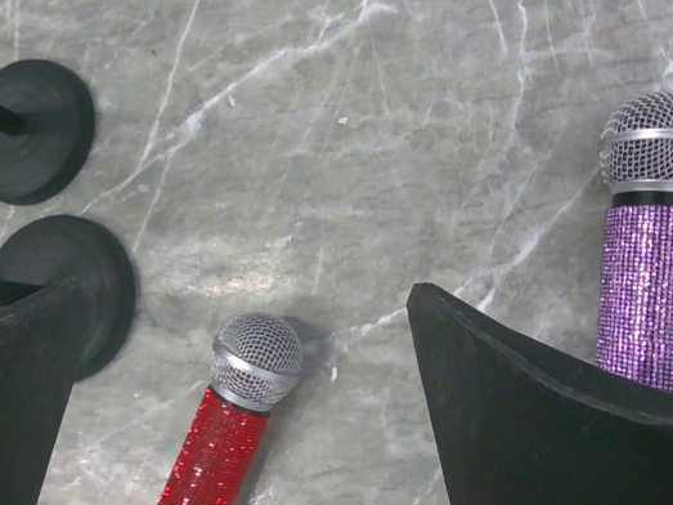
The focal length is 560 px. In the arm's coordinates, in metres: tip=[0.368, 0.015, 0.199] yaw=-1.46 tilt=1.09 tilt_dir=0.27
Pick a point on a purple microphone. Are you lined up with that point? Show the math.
Purple microphone: at (660, 146)
Going straight down, the gripper lands at: (357, 314)
Gap right in the image ≈ 0.150 m
Gap up in the image ≈ 0.073 m
Image right, in the arm's axes = (cos(yaw), sin(yaw)) = (cos(-1.46), sin(-1.46)) = (0.111, -0.994)
Image up, in the arm's axes = (-sin(yaw), cos(yaw)) = (0.994, 0.111)
Move = gap right · image right + gap up · image up = 0.150 · (0.111, -0.994) + 0.073 · (0.994, 0.111) = (0.089, -0.141) m
New position = tip + move = (0.368, 0.015) + (0.089, -0.141) = (0.457, -0.126) m
Length of the move = √(0.089² + (-0.141)²) = 0.167 m
Lined up (within 0.02 m)? 0.167 ≥ 0.02, so no
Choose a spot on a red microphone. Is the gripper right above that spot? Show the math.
Red microphone: at (255, 347)
Going straight down, the gripper lands at: (357, 314)
Gap right in the image ≈ -0.046 m
Gap up in the image ≈ -0.018 m
Image right, in the arm's axes = (cos(yaw), sin(yaw)) = (cos(-1.46), sin(-1.46)) = (0.111, -0.994)
Image up, in the arm's axes = (-sin(yaw), cos(yaw)) = (0.994, 0.111)
Move = gap right · image right + gap up · image up = -0.046 · (0.111, -0.994) + (-0.018) · (0.994, 0.111) = (-0.023, 0.044) m
New position = tip + move = (0.368, 0.015) + (-0.023, 0.044) = (0.345, 0.059) m
Length of the move = √((-0.023)² + 0.044²) = 0.050 m
Lined up (within 0.02 m)? 0.050 ≥ 0.02, so no
